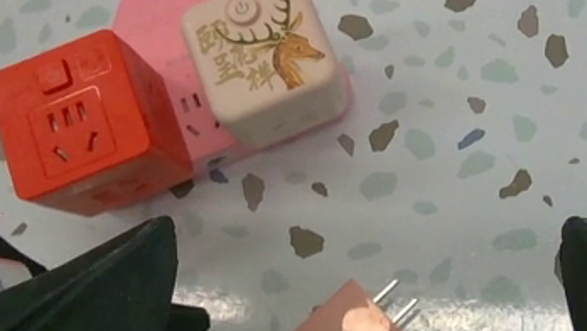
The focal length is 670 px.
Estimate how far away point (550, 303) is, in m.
0.311
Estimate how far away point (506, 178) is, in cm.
33.6
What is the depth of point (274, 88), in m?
0.272
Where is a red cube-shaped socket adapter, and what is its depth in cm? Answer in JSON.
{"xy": [91, 137], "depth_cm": 27.1}
